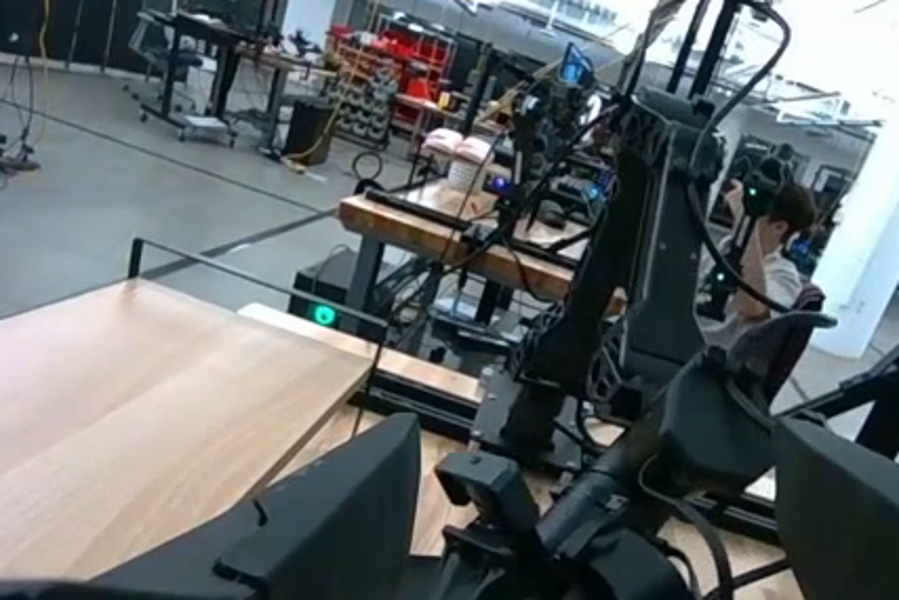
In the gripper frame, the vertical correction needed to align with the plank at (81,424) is 103mm down.
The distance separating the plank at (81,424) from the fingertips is 333mm.
